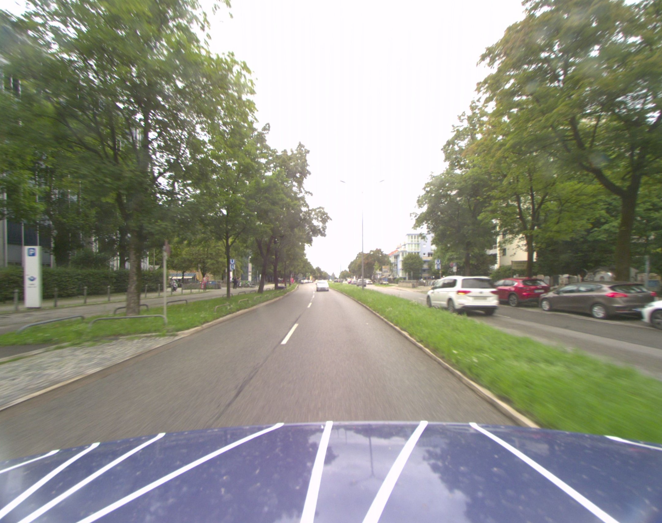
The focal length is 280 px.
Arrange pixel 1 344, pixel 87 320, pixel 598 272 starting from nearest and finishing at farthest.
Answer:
pixel 1 344, pixel 87 320, pixel 598 272

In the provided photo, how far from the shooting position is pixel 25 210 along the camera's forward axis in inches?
609

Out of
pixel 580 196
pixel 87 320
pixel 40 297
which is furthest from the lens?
pixel 580 196

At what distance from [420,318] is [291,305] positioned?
10.5 meters

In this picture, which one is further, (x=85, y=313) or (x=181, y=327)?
(x=85, y=313)

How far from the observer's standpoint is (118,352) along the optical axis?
6547 millimetres

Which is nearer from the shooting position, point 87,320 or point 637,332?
point 637,332

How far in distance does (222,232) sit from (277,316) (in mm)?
8457

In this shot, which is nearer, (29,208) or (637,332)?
(637,332)

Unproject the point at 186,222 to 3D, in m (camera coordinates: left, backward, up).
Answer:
(5.13, -10.07, 1.36)

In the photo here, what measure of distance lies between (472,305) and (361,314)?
4.56 meters

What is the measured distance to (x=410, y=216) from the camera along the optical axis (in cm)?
2793

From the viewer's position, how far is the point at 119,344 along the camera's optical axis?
7268 mm

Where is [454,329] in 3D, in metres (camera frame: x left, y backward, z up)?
(-3.15, -7.02, -1.74)

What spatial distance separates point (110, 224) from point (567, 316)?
2952 centimetres

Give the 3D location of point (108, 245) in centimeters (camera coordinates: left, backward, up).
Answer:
(2275, -2875, 161)

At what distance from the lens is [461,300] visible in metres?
10.8

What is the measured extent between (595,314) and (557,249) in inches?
1415

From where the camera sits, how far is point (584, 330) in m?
8.96

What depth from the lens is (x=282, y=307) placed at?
17042 mm

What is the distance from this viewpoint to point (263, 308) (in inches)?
678

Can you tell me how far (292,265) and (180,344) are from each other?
4524 centimetres

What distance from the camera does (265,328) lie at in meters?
9.55
